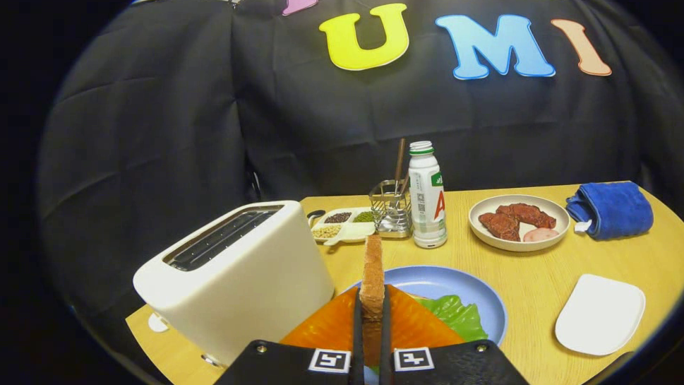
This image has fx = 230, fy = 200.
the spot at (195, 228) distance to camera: 669mm
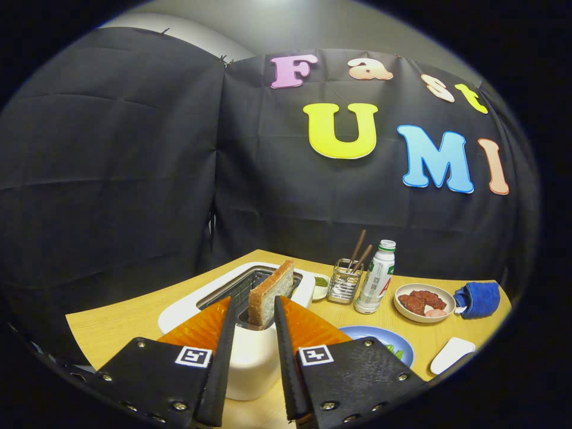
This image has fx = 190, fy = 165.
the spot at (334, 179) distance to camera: 698mm
